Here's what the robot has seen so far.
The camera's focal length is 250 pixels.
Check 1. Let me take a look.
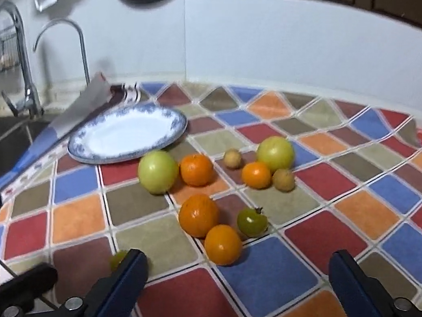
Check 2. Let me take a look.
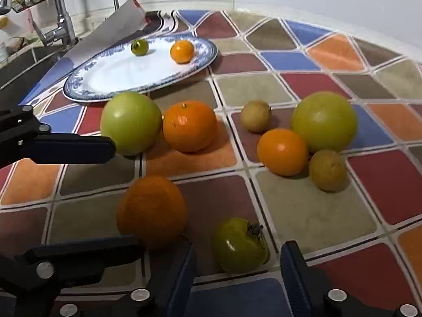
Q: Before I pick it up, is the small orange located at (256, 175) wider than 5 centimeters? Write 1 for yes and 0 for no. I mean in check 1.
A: 0
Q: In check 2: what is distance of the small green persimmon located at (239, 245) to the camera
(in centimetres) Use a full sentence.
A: Looking through the camera, the small green persimmon located at (239, 245) is about 11.8 centimeters away.
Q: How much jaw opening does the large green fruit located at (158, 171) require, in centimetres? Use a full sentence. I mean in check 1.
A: The width across the large green fruit located at (158, 171) works out to 4.9 centimeters.
